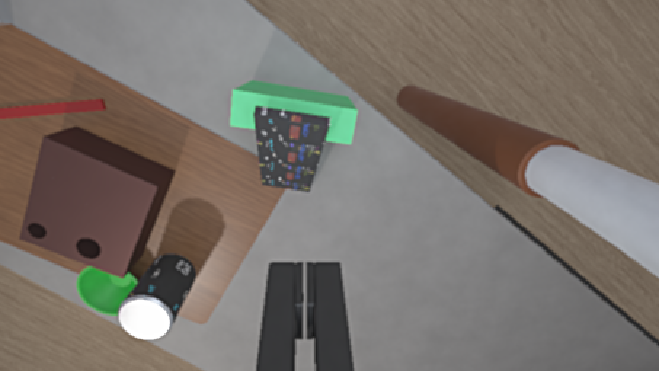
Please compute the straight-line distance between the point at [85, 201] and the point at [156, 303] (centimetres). 16
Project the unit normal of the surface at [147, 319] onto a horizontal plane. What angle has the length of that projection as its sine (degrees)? 0
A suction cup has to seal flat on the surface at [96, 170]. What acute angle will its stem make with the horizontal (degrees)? 89
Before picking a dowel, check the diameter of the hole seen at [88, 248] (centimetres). 3
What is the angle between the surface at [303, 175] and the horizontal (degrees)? 49
